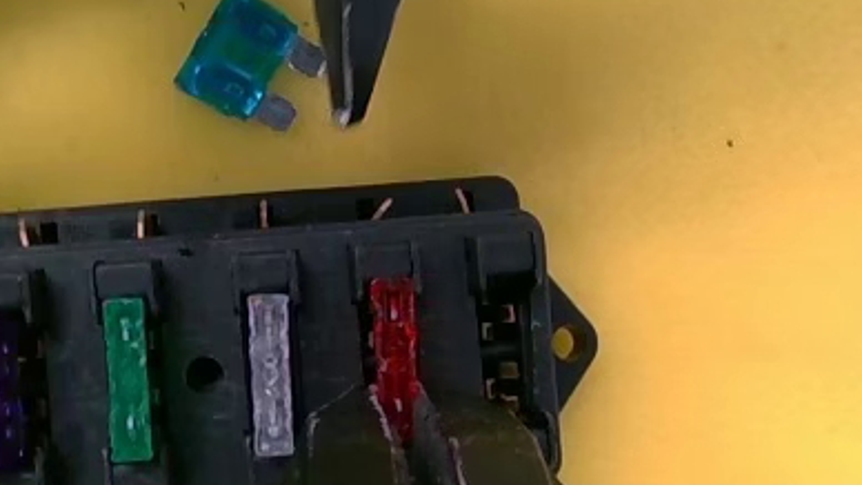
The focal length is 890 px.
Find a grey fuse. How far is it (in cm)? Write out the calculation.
Location: (267, 312)
Opposite edges: (267, 294), (274, 456)
Span in the image = √((274 − 267)² + (456 − 294)²) = 162 px
Actual span ≈ 2.1 cm
Depth = focal length × actual span ÷ span in the image = 890 × 2.1 ÷ 162 = 11.5 cm
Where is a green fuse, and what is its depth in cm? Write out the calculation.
Location: (125, 317)
Opposite edges: (123, 298), (132, 460)
Span in the image = √((132 − 123)² + (460 − 298)²) = 162 px
Actual span ≈ 2.1 cm
Depth = focal length × actual span ÷ span in the image = 890 × 2.1 ÷ 162 = 11.5 cm
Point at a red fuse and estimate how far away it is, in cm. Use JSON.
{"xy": [392, 294], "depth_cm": 11.2}
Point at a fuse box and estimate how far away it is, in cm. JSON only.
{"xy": [121, 368], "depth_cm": 11.4}
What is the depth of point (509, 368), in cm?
12.1
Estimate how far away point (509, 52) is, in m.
0.14
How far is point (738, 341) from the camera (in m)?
0.14
